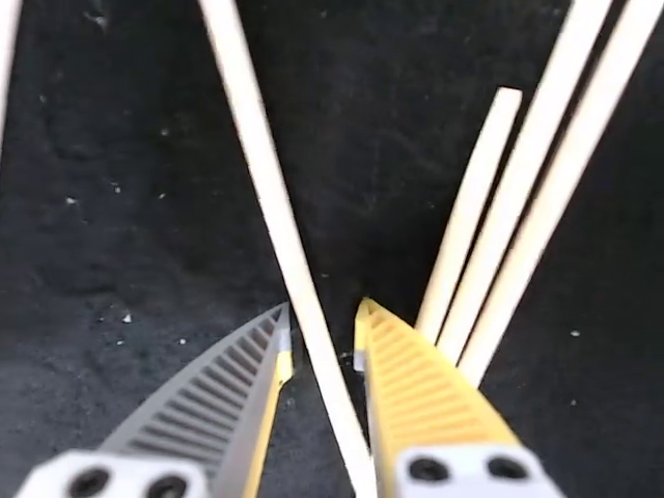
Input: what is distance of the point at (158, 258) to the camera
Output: 10.5 cm.
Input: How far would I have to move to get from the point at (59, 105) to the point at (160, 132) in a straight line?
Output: 2.0 cm.
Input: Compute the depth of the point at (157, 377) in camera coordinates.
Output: 12.1 cm.
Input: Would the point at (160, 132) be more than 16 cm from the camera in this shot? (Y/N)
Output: N.
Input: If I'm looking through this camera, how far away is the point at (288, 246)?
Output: 10.3 cm.
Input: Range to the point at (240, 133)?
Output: 9.2 cm.
